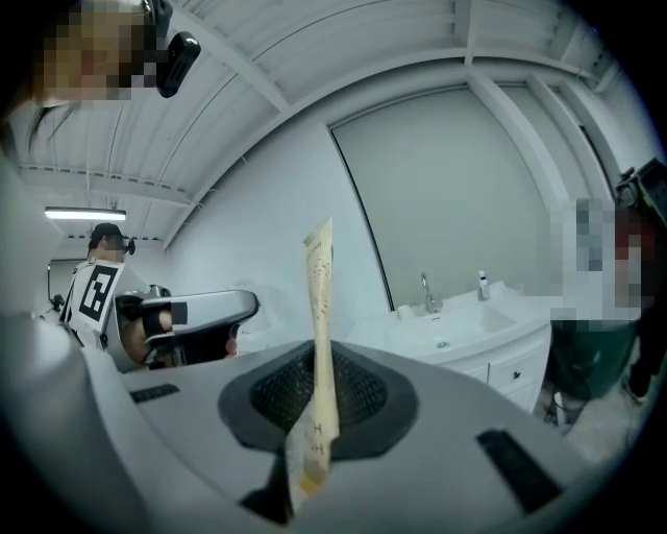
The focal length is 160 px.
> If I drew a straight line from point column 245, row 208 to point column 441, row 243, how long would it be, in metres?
1.713
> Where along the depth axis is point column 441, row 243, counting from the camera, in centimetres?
93.3
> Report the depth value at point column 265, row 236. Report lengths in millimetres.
1306
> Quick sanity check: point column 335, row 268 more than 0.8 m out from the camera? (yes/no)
Yes
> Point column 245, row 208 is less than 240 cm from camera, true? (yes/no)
Yes
